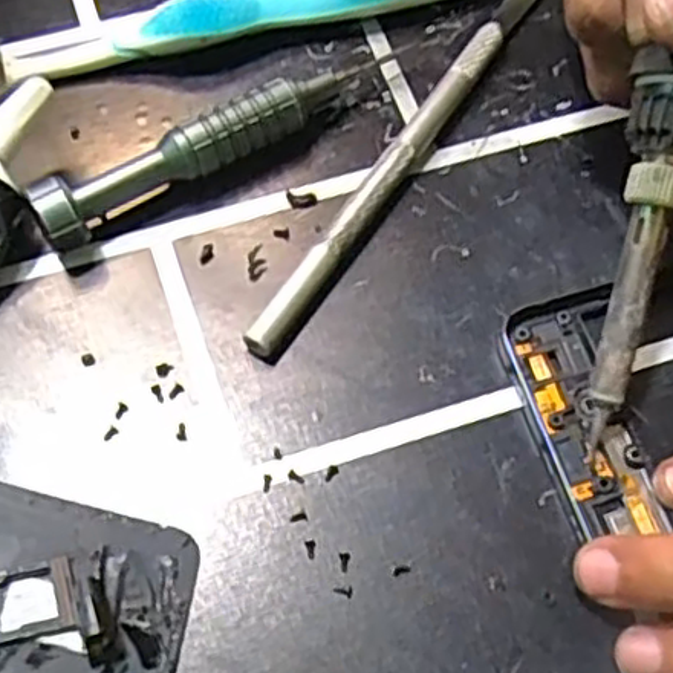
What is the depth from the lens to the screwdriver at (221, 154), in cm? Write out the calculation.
Opposite edges: (39, 235), (377, 65)
Physical span across the view ≈ 9.7 cm
Span in the image = √((377 - 39)² + (235 - 65)²) = 378 px
Focal length ≈ 920 px
Distance = focal length × physical span / span in the image = 920 × 9.7 / 378 = 23.6 cm
